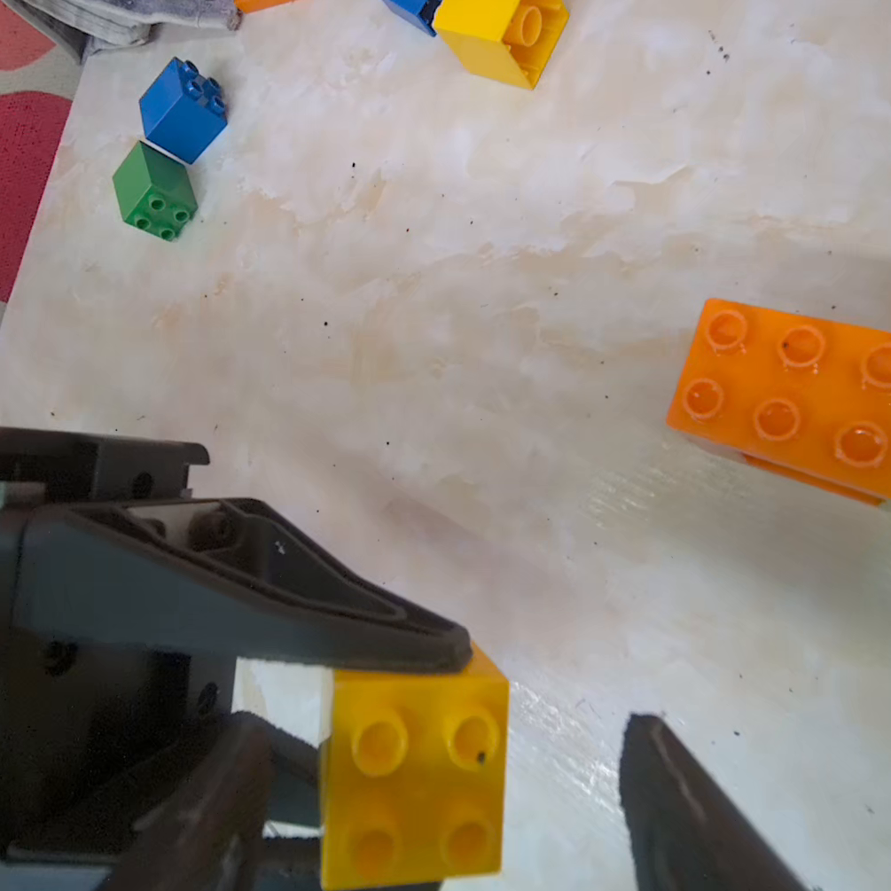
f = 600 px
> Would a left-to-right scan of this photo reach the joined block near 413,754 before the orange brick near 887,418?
Yes.
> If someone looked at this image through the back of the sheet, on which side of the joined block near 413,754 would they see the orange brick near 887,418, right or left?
Left.
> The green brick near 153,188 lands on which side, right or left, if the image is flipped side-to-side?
Right.
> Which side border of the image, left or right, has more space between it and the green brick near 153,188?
Right.
